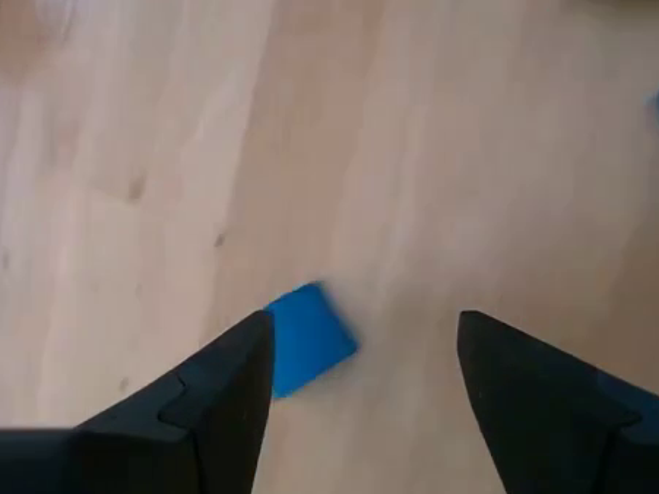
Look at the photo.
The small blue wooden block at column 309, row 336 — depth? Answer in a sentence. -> Its depth is about 16.0 centimetres.
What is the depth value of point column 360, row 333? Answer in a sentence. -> The camera is 17.1 centimetres from point column 360, row 333.
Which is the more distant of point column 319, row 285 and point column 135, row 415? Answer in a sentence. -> Point column 319, row 285 lies farther out.
